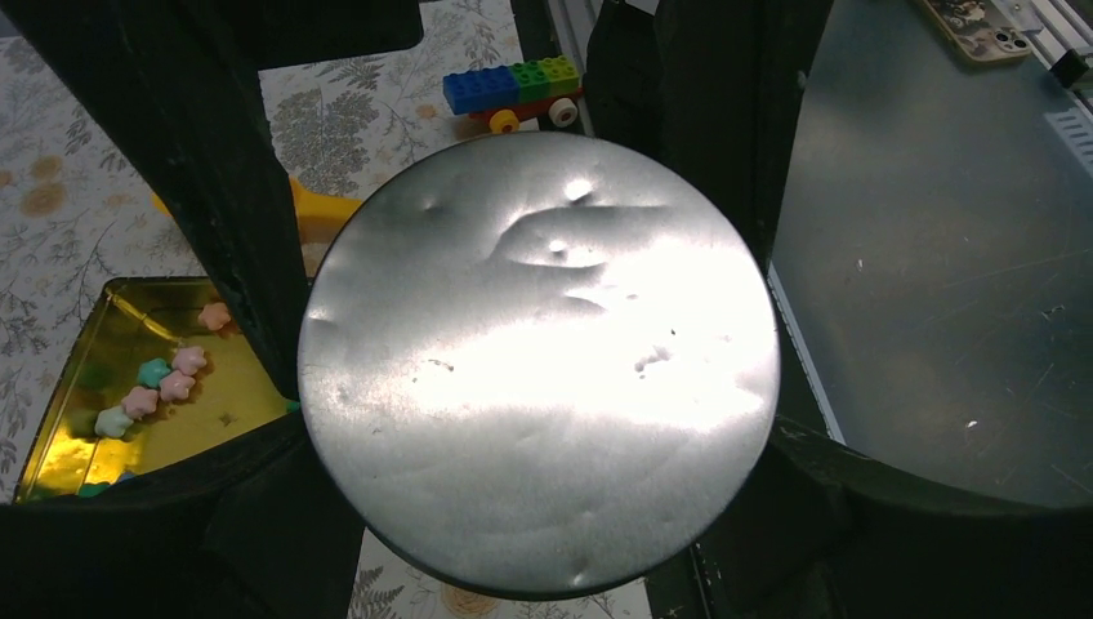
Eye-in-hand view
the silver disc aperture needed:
3.1 inches
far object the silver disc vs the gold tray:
The gold tray
